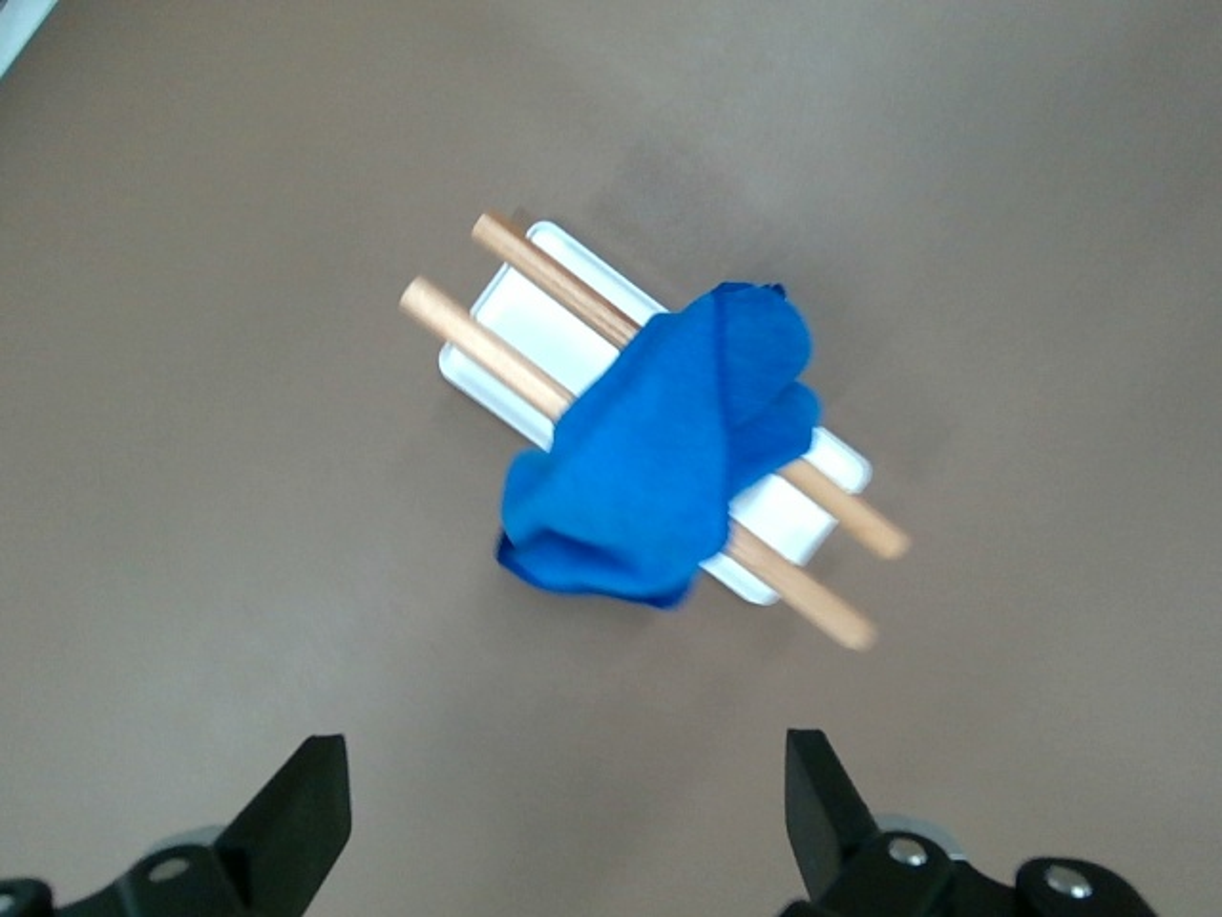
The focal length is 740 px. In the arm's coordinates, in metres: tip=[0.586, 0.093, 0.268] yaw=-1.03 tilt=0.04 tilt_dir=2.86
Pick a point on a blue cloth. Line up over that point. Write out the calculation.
Blue cloth: pixel (617, 514)
Spot straight below the gripper: (603, 567)
Offset right in the image ≈ 0.007 m
Offset up in the image ≈ 0.027 m
Image right, in the arm's axes = (cos(yaw), sin(yaw)) = (cos(-1.03), sin(-1.03)) = (0.515, -0.857)
Image up, in the arm's axes = (-sin(yaw), cos(yaw)) = (0.857, 0.515)
Move = offset right × image right + offset up × image up = 0.007 × (0.515, -0.857) + 0.027 × (0.857, 0.515) = (0.027, 0.008) m
Goal = tip + move = (0.586, 0.093) + (0.027, 0.008) = (0.613, 0.101) m
Length of the move = √(0.027² + 0.008²) = 0.028 m
Lined up to begin with (within 0.02 m)? 0.028 ≥ 0.02, so no
